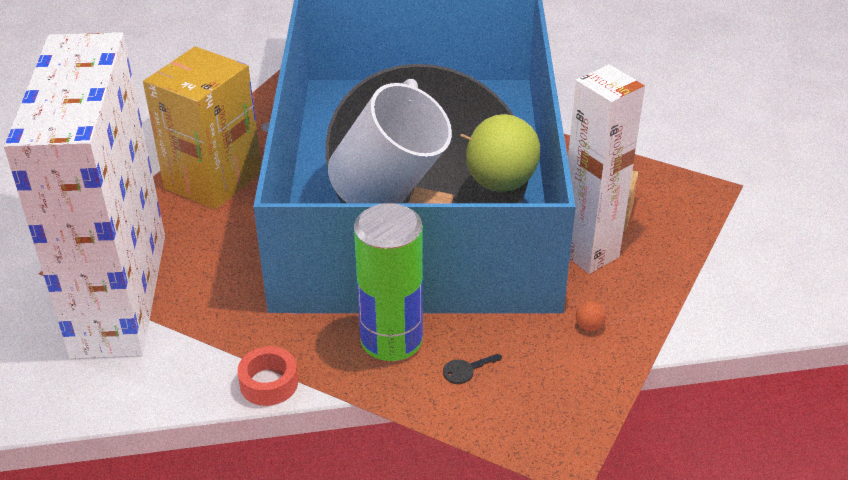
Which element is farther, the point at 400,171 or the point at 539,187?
the point at 539,187

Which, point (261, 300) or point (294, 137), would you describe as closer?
point (261, 300)

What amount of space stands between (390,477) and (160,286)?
33.30 inches

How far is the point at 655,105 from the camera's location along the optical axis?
120.9 cm

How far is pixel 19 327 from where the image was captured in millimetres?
950

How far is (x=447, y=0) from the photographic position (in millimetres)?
1178

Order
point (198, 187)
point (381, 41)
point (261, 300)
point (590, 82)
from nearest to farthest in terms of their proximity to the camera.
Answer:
point (590, 82) < point (261, 300) < point (198, 187) < point (381, 41)

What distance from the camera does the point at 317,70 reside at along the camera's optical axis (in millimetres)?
1236

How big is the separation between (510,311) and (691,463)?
3.039 feet

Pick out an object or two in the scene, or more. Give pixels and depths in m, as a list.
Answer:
- key (465, 368): 0.907 m

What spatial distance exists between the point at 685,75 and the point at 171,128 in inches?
23.19

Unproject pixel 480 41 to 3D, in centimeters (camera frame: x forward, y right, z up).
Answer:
(121.1, 6.3, 22.0)

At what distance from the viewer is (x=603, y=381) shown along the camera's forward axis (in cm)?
90.0

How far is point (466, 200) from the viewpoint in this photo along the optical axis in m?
1.055

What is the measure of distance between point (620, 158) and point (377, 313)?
246mm

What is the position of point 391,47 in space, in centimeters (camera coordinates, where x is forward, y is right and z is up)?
(121.6, -3.6, 21.4)

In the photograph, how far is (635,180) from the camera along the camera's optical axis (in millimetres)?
1037

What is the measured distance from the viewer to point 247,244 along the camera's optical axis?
3.385 feet
